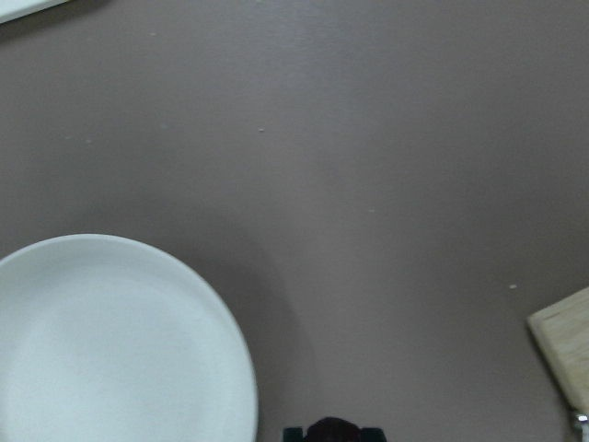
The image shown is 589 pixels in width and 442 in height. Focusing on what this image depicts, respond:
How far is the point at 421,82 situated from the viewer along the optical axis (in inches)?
11.60

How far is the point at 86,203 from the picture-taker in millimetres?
291

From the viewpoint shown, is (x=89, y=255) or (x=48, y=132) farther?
(x=48, y=132)

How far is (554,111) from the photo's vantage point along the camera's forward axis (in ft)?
0.951

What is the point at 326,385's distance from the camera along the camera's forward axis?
0.272 m

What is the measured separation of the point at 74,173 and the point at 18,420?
0.526ft

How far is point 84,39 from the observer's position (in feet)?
1.000

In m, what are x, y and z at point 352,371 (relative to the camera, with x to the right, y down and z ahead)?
(0.036, 0.097, 0.273)

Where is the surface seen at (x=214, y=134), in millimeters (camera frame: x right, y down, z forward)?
(-56, -58, 294)

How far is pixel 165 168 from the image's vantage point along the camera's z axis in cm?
29.2

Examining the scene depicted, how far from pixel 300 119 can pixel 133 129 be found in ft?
0.380

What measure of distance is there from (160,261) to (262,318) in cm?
7.5

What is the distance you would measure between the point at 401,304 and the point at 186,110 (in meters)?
0.197

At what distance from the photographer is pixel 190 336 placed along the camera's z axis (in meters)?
0.269

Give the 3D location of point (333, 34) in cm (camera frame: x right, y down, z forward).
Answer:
(2.7, -13.1, 30.0)

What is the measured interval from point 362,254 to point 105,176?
183 mm

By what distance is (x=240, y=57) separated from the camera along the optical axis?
0.984 feet

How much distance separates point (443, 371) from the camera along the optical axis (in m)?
0.272

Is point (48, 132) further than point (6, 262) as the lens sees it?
Yes

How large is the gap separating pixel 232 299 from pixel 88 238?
3.79 inches
